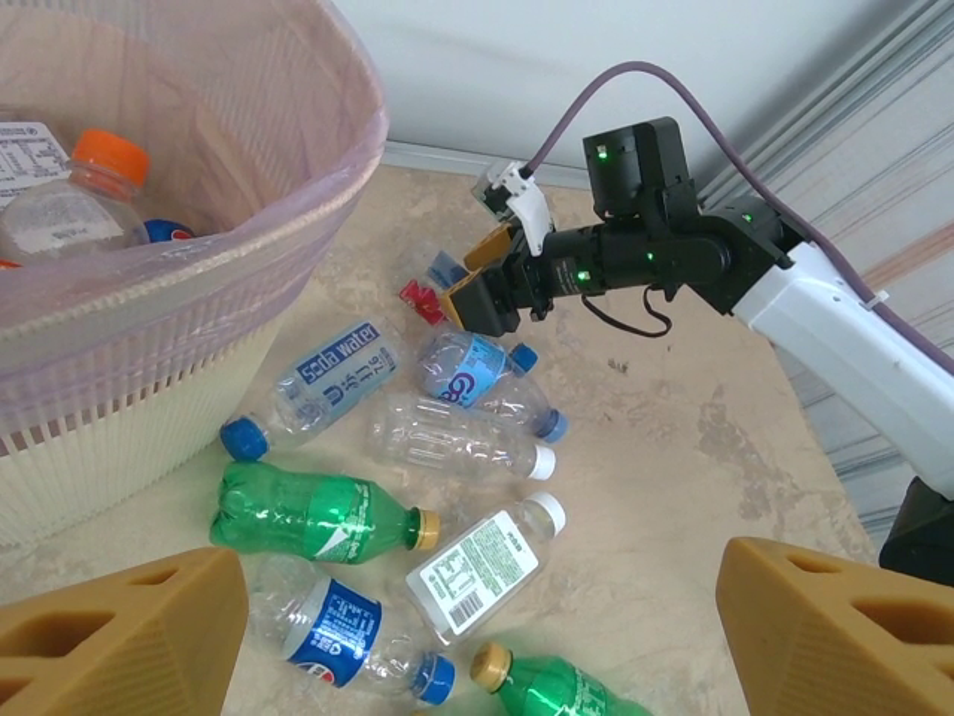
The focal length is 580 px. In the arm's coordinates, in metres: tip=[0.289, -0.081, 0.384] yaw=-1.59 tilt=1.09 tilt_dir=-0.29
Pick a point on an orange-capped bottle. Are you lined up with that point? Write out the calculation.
Orange-capped bottle: pixel (75, 202)
Where the gripper would land if lowered straight down: (219, 680)
Gap right in the picture ≈ -0.128 m
Gap up in the picture ≈ 0.184 m
Picture right, in the arm's axes = (cos(yaw), sin(yaw)) = (cos(-1.59), sin(-1.59)) = (-0.019, -1.000)
Picture up, in the arm's axes = (-sin(yaw), cos(yaw)) = (1.000, -0.019)
Move = gap right · picture right + gap up · picture up = -0.128 · (-0.019, -1.000) + 0.184 · (1.000, -0.019) = (0.186, 0.125) m
Goal = tip + move = (0.289, -0.081) + (0.186, 0.125) = (0.475, 0.044) m
Distance to move = √(0.186² + 0.125²) = 0.224 m
Lined up (within 0.02 m)? 0.224 ≥ 0.02, so no
